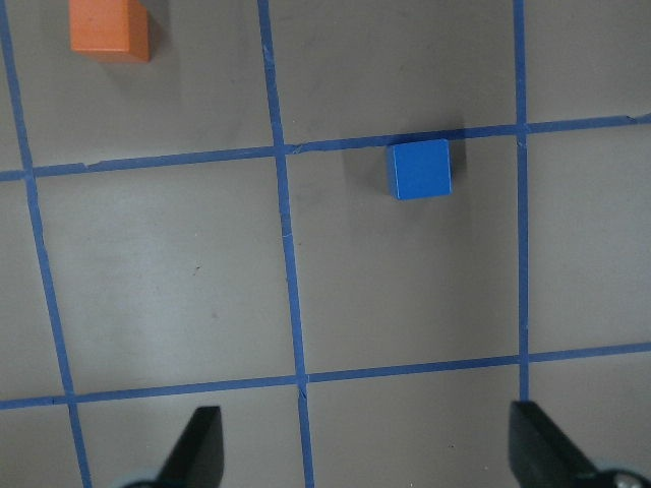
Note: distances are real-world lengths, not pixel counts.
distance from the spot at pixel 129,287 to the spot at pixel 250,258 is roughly 12.7 centimetres
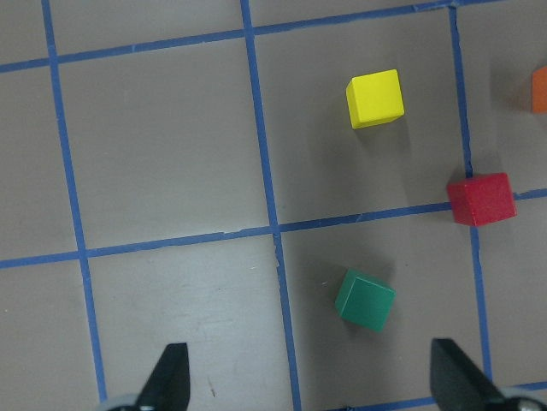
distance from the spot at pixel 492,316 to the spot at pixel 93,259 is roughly 49.5 centimetres
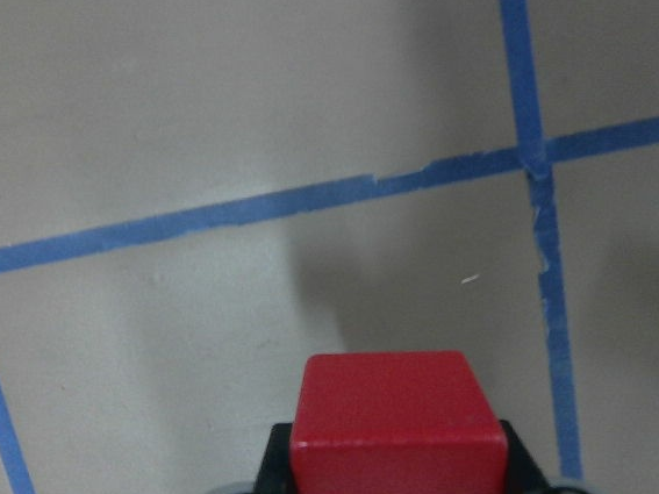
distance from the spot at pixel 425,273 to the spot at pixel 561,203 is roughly 6.0 centimetres
